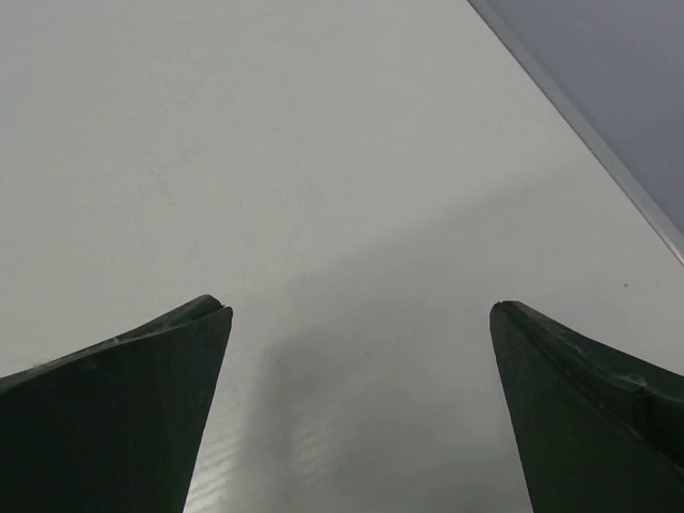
Tell me: the spot at pixel [577, 230] or the spot at pixel [353, 82], which is nearer the camera? Reply in plain English. Answer: Comparing the spot at pixel [577, 230] and the spot at pixel [353, 82], the smaller distance from the camera belongs to the spot at pixel [577, 230].
does the spot at pixel [295, 205] exceed 500 mm in distance from the camera
Yes or no? Answer: no
How much distance separates the camera from the spot at pixel [470, 296]? Reply in plain English. Answer: The depth of the spot at pixel [470, 296] is 202 mm.
nearer the camera? the spot at pixel [191, 422] or the spot at pixel [252, 189]
Reply in plain English. Answer: Of the spot at pixel [191, 422] and the spot at pixel [252, 189], nearest the camera position is the spot at pixel [191, 422].
Is the spot at pixel [485, 254] less than 300 mm out from the lens? Yes or no? Answer: yes
